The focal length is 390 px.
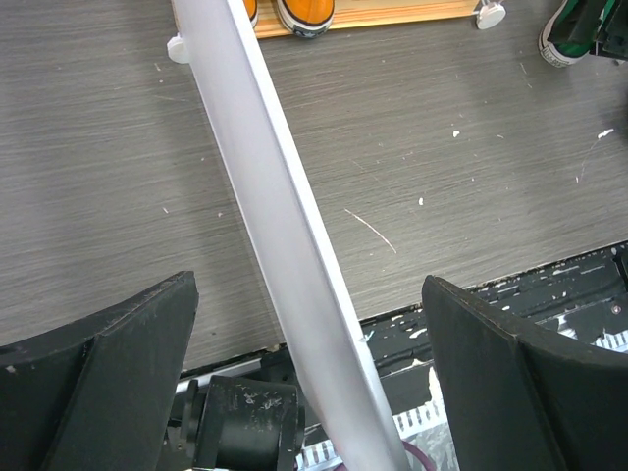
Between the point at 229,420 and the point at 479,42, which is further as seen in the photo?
the point at 479,42

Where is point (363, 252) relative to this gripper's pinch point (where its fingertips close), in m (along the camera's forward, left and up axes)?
(0.295, -0.059, -0.001)

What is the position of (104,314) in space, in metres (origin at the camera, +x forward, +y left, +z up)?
(0.099, 0.054, -0.020)

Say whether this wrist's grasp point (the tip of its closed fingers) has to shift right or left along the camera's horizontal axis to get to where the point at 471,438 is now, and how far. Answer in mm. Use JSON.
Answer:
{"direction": "right", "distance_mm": 45}

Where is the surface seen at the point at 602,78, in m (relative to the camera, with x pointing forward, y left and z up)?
(0.555, -0.422, 0.232)

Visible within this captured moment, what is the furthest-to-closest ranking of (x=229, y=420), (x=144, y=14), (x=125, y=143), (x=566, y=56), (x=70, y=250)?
1. (x=566, y=56)
2. (x=144, y=14)
3. (x=125, y=143)
4. (x=70, y=250)
5. (x=229, y=420)

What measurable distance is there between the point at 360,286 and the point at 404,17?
1.146ft

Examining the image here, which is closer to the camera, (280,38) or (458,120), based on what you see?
(280,38)

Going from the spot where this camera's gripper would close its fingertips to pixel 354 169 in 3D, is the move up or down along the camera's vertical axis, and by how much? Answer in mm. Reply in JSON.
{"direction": "up", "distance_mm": 97}

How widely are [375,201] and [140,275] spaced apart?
27.1 centimetres

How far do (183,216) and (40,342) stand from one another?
0.348m

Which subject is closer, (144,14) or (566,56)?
(144,14)

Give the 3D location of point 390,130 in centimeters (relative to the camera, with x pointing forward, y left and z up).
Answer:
(47.6, -9.4, 13.2)

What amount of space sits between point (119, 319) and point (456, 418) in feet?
0.326

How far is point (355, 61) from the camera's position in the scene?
0.481 m

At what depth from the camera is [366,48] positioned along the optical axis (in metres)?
0.487

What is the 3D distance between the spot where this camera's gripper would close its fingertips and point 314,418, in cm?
30.1

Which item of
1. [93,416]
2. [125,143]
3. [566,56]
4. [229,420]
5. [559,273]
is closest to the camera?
[93,416]

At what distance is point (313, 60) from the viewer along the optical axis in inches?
18.52

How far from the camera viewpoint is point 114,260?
393 millimetres

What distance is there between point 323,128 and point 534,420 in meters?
0.420

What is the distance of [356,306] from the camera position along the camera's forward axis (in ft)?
1.418

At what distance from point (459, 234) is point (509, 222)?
7.4cm

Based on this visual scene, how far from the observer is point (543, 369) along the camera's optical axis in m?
0.073

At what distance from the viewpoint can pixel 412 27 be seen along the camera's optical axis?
0.506 meters

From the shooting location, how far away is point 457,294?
0.391 feet

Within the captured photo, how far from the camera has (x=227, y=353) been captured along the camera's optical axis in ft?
1.309
